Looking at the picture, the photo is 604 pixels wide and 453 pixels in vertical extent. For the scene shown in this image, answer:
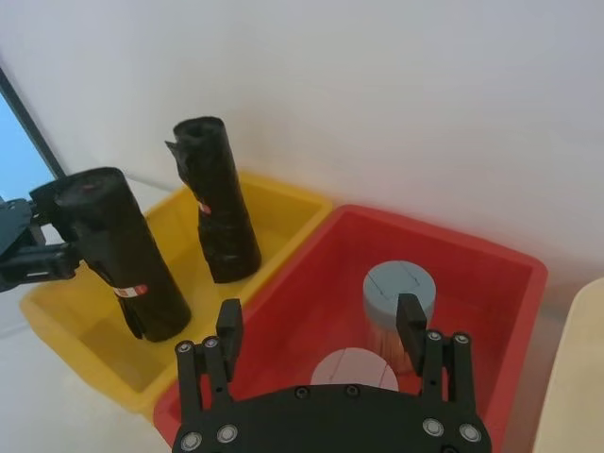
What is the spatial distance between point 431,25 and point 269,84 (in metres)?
0.16

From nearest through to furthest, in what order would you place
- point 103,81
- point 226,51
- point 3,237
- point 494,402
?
point 494,402 → point 3,237 → point 226,51 → point 103,81

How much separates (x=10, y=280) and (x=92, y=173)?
0.09 meters

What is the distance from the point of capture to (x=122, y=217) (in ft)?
0.87

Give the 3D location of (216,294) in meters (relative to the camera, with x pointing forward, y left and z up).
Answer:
(0.378, 0.089, -0.070)

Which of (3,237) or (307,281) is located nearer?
(3,237)

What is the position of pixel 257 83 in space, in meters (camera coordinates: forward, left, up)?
(0.356, 0.045, 0.138)

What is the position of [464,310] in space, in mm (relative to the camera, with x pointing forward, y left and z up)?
(320, -140, -73)

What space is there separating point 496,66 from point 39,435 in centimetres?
43.8

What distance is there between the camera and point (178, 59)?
0.39 meters

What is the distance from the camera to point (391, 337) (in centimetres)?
25.7

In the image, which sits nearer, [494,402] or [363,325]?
[494,402]

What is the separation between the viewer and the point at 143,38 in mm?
397

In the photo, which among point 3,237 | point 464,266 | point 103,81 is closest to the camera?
point 3,237

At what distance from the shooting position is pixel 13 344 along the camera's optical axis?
1.209 feet

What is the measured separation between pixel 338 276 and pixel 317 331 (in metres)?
0.06

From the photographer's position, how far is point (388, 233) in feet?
1.11

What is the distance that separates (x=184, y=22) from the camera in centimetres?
35.5

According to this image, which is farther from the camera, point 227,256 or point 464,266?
point 227,256

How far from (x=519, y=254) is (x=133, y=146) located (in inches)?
20.25

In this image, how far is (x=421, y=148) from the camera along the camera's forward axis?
303 millimetres

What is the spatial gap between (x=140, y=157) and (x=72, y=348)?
0.36 m

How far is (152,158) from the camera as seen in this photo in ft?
1.76
